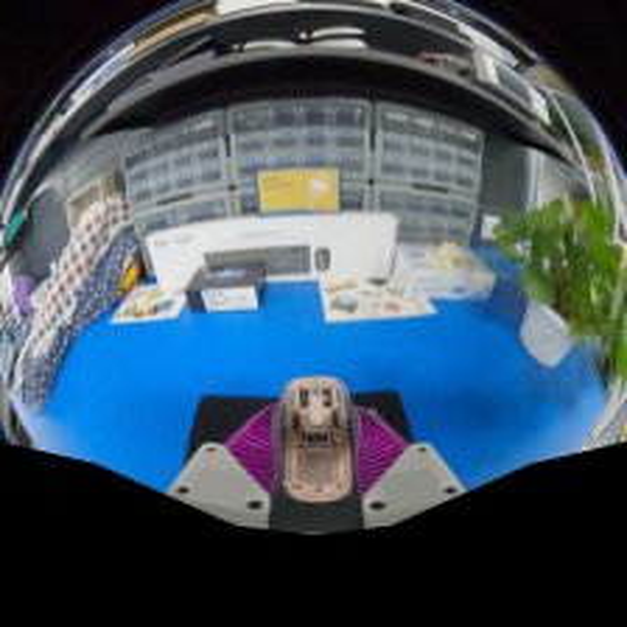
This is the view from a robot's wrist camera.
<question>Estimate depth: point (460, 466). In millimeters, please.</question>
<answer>approximately 199 mm</answer>
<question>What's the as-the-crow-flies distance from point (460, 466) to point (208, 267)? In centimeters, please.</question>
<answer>approximately 54.8 cm</answer>
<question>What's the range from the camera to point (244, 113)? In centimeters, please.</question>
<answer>approximately 34.4 cm</answer>
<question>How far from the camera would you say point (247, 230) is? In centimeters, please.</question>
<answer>approximately 44.6 cm</answer>
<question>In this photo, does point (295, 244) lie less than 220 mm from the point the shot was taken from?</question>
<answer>nope</answer>
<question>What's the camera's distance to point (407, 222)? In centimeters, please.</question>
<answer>approximately 51.4 cm</answer>
